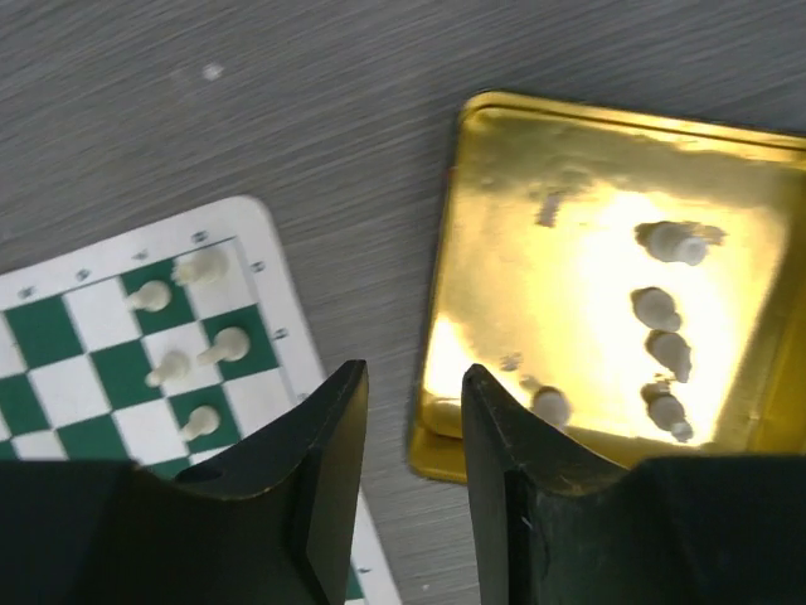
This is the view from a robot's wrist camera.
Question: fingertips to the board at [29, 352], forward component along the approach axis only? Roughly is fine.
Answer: That'd be 0.10 m.

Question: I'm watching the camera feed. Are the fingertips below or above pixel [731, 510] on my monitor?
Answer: In the photo, the fingertips are above pixel [731, 510].

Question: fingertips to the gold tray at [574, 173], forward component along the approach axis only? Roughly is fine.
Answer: That'd be 0.13 m.

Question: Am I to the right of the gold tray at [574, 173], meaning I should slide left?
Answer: No.

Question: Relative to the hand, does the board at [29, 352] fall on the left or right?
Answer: Left, that's it.

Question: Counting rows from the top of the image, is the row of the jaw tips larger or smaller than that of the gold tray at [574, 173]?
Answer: The row number is larger for the jaw tips.

